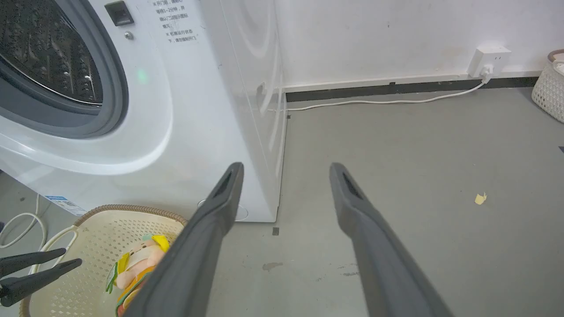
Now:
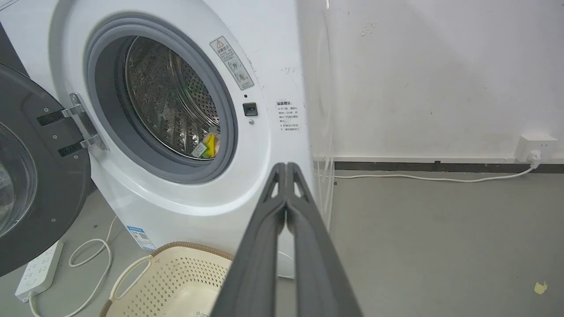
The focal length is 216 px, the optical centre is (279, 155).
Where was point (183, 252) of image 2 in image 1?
[114, 216]
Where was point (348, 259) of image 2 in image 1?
[302, 193]
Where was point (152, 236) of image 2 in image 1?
[78, 202]
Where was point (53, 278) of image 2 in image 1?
out of view
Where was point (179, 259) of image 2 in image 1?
[113, 223]
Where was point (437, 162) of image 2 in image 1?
[392, 83]
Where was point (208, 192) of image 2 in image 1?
[117, 145]
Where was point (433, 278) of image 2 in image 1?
[382, 201]
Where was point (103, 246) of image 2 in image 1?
[33, 220]
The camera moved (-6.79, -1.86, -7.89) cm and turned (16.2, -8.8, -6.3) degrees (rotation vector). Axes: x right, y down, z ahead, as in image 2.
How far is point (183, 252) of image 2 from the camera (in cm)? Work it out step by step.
In image 1: (114, 216)
Lens distortion: small
With the camera's turn undone = (114, 216) rotated by (-16.2, 8.8, 6.3) degrees = (138, 261)
Shift in x = 138 - 183 = -45 px
Pixels from centre = 138 - 279 = -141 px
Depth = (focal length · move right - pixels from centre · move ahead) / shift = (216 · (-6.79) - (-141) · (-7.89)) / (-45) = (-1466.64 - 1112.49) / (-45) = -2579.13 / (-45) = 57.3 cm
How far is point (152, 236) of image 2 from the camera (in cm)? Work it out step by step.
In image 1: (78, 202)
Lens distortion: too large to triangulate
Depth ≈ 65.4 cm
